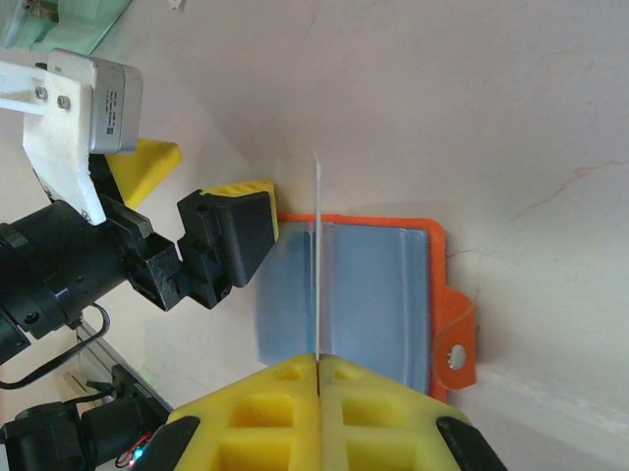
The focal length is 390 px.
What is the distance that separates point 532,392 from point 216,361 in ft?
0.85

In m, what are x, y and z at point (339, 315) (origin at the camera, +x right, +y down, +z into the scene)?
(0.015, 0.046, 0.221)

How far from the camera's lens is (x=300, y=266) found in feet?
0.79

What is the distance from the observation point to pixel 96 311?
23.56 inches

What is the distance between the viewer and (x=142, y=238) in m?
0.20

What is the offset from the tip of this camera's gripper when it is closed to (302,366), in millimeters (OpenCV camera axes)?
(-4, -5, -11)

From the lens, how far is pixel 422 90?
0.18m

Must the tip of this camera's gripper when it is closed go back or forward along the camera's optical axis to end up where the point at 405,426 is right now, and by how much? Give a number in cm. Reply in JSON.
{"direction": "back", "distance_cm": 2.9}

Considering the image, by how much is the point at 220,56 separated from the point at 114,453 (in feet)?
1.42

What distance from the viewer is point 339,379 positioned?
3.09 inches

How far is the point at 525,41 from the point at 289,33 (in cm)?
14.1

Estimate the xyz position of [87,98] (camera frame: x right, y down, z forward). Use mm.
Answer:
(-100, -61, 170)

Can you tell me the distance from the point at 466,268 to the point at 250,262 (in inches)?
4.67

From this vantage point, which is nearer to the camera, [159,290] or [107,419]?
[159,290]

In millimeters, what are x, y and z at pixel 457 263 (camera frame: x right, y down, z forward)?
(66, 13, 175)

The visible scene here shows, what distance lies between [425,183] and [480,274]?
0.05 meters

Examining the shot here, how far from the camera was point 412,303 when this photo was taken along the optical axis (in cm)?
18.9

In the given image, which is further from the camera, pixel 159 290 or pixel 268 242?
pixel 268 242

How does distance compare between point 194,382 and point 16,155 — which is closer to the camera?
point 194,382

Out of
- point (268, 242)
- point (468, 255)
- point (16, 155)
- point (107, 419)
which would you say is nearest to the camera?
point (468, 255)

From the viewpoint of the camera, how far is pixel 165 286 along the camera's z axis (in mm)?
210

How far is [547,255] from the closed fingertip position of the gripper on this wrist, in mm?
108

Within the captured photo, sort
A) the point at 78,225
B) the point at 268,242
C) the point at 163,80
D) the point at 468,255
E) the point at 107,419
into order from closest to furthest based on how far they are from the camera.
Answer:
1. the point at 468,255
2. the point at 78,225
3. the point at 268,242
4. the point at 163,80
5. the point at 107,419

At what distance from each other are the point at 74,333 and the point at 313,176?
65.6 centimetres

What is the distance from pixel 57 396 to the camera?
0.66m

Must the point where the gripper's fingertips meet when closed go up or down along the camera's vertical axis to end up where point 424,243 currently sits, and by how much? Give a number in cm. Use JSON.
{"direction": "up", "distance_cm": 3.0}

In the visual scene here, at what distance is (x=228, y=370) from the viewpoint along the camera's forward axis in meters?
0.33
